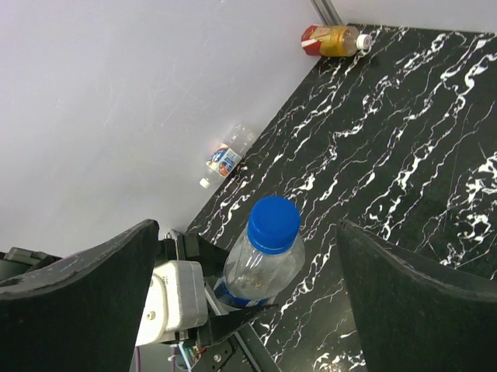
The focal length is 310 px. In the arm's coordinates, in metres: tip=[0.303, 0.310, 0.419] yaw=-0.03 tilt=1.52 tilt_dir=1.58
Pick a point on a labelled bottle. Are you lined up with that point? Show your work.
Labelled bottle: pixel (266, 257)
Spot straight below the gripper: (427, 344)
Offset right in the image ≈ -0.021 m
Offset up in the image ≈ 0.007 m
Image right, in the arm's axes = (cos(yaw), sin(yaw)) = (cos(-0.03), sin(-0.03)) = (1.000, -0.030)
Image up, in the arm's axes = (-sin(yaw), cos(yaw)) = (0.030, 1.000)
Move = offset right × image right + offset up × image up = -0.021 × (1.000, -0.030) + 0.007 × (0.030, 1.000) = (-0.021, 0.008) m
New position = tip + move = (0.303, 0.310) + (-0.021, 0.008) = (0.282, 0.318) m
Distance to move = √((-0.021)² + 0.008²) = 0.022 m
Lined up (within 0.02 m)? 0.022 ≥ 0.02, so no
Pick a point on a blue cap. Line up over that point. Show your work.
Blue cap: pixel (273, 225)
Spot straight below the gripper: (427, 344)
Offset right in the image ≈ -0.001 m
Offset up in the image ≈ 0.015 m
Image right, in the arm's axes = (cos(yaw), sin(yaw)) = (cos(-0.03), sin(-0.03)) = (1.000, -0.030)
Image up, in the arm's axes = (-sin(yaw), cos(yaw)) = (0.030, 1.000)
Move = offset right × image right + offset up × image up = -0.001 × (1.000, -0.030) + 0.015 × (0.030, 1.000) = (-0.001, 0.015) m
New position = tip + move = (0.303, 0.310) + (-0.001, 0.015) = (0.302, 0.325) m
Distance to move = √((-0.001)² + 0.015²) = 0.015 m
Lined up already (within 0.02 m)? 0.015 < 0.02, so yes
